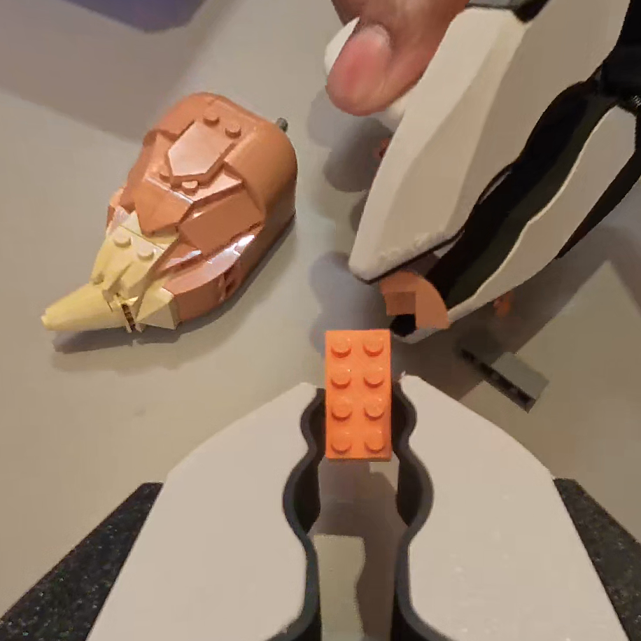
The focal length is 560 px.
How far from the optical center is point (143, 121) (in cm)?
24.0

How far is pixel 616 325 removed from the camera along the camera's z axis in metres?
0.216

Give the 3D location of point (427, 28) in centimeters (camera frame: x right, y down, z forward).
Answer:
(2.3, -6.0, 13.2)

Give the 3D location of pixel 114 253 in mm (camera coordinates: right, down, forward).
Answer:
(-61, -17, 179)

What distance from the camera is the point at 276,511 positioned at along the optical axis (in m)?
0.085

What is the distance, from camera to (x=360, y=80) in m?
0.134

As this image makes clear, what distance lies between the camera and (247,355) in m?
0.193

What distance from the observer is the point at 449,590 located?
6.9 centimetres

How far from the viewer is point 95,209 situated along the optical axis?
0.217m

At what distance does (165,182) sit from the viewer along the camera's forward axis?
0.613 ft

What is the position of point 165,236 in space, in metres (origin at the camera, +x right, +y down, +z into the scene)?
(-0.047, -0.023, 0.184)

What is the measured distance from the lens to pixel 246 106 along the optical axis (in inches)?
9.89
